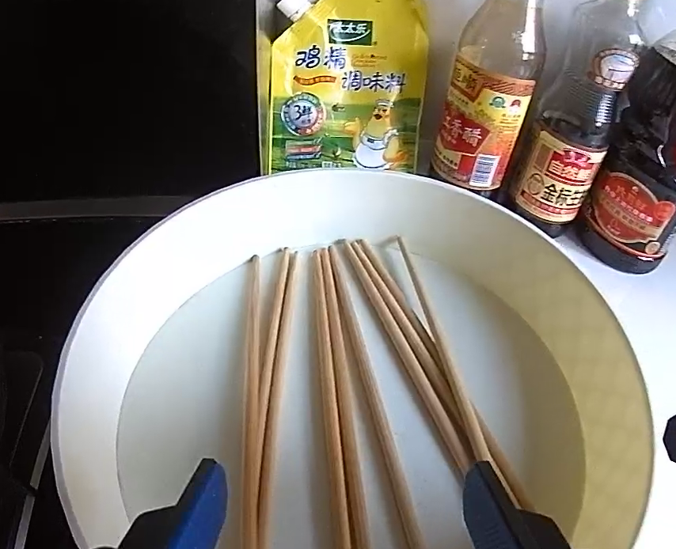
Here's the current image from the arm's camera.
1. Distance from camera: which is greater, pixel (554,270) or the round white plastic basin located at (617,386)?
pixel (554,270)
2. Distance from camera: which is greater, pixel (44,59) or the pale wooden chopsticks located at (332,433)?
pixel (44,59)
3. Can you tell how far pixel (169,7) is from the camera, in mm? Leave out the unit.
269
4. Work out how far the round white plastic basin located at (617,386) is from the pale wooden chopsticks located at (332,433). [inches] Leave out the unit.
6.1
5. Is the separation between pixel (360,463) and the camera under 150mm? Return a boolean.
False
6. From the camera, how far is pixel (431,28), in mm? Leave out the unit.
349
